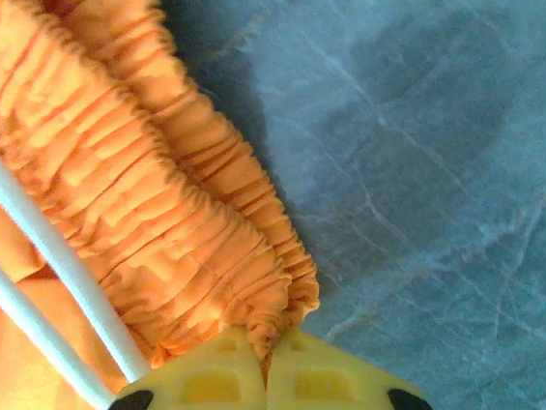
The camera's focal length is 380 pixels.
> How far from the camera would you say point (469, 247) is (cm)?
7.7
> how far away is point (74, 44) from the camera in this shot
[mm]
73
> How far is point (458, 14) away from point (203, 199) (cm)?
5.9
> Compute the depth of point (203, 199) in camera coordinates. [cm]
8.0
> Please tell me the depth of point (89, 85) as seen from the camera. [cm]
7.3
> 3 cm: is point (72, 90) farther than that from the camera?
yes
